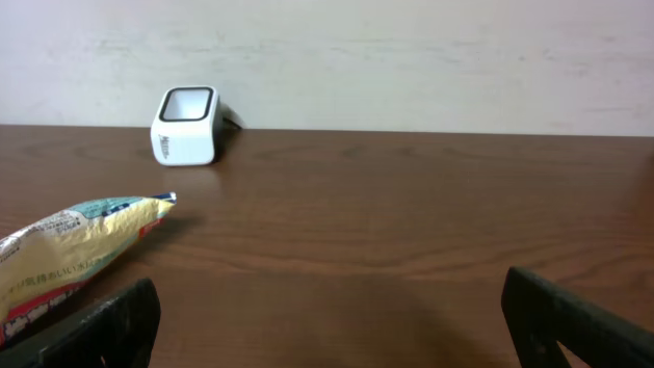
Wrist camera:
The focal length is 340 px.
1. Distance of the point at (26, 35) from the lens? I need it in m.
0.554m
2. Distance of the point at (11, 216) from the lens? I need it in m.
0.394m
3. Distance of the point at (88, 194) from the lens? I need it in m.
0.432m
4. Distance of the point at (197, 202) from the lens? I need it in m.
0.417m
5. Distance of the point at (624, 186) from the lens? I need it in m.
0.443m
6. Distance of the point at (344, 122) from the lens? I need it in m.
0.599m
